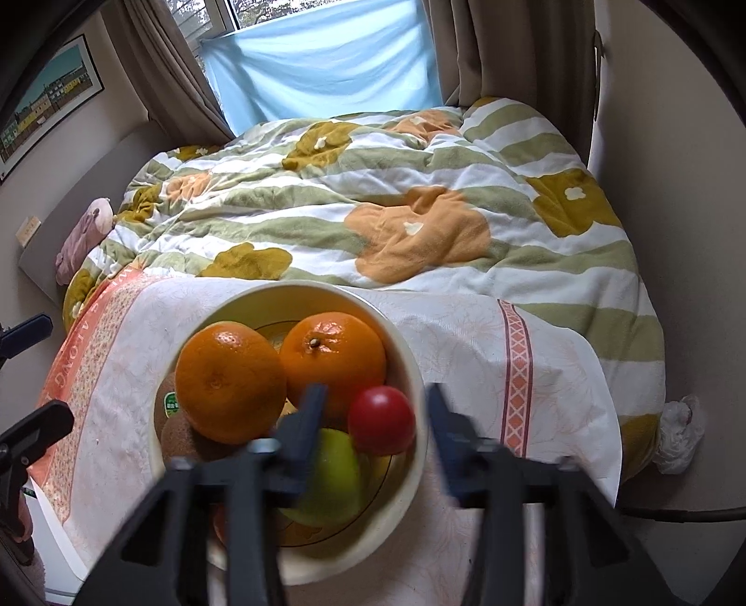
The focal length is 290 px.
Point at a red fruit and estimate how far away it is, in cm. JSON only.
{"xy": [382, 426], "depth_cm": 11.7}
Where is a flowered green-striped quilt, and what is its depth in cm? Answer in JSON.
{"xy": [478, 198], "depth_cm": 48.3}
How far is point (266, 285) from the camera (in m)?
0.20
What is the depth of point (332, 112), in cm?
107.5
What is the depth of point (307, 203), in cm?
61.6
